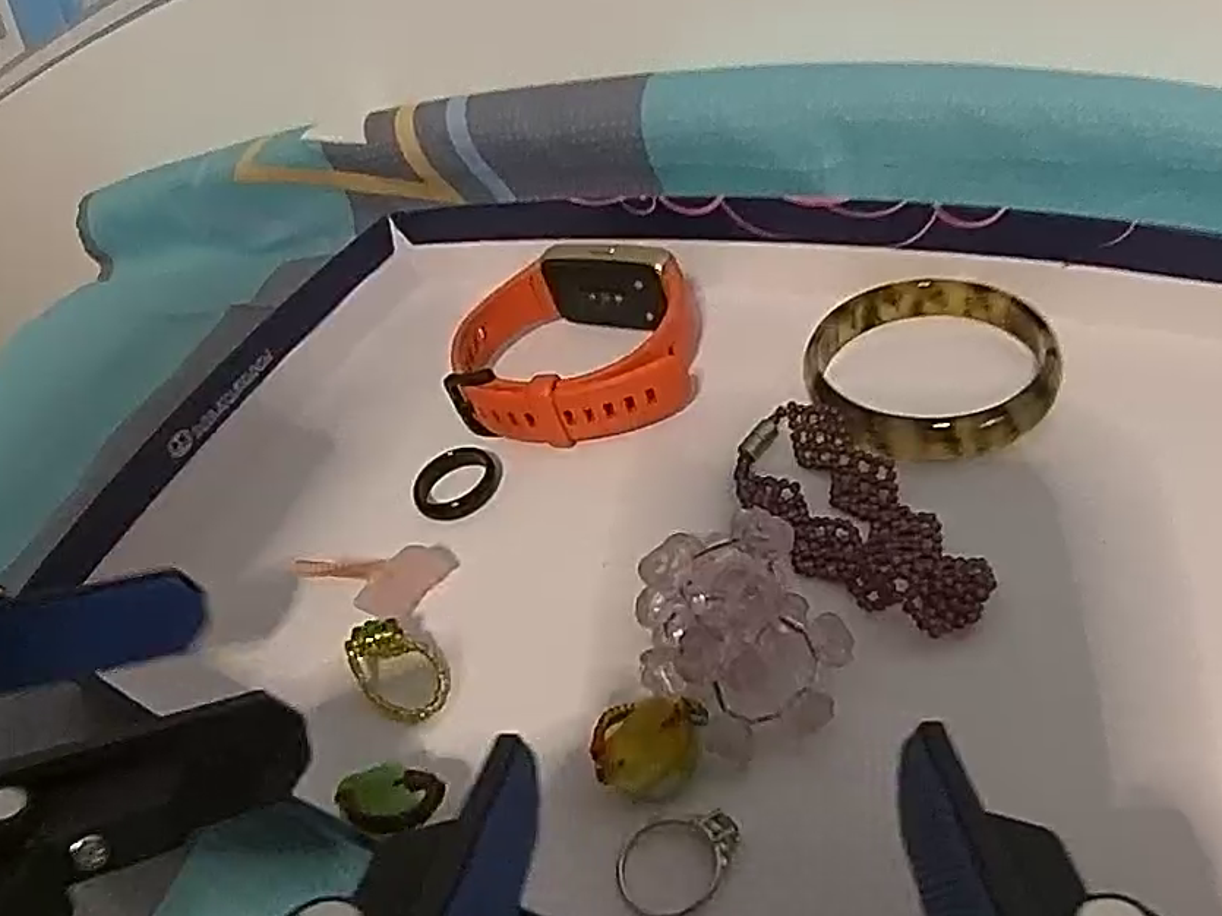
(1) If a second camera were placed far out along the first camera's view direction, facing back at it, which object would it see as more distant, the yellow charm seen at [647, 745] or the orange watch?
Solution: the yellow charm
(2) With one ping from a sonar on the camera, would it pick up the echo off the orange watch after the one off the yellow charm?
Solution: yes
(3) Would you advise leaving a bigger empty area for the orange watch than for the yellow charm on a desk?
Solution: yes
(4) Which would hide a larger part of the camera image when carried close to the lens, the yellow charm or the orange watch?
Solution: the orange watch
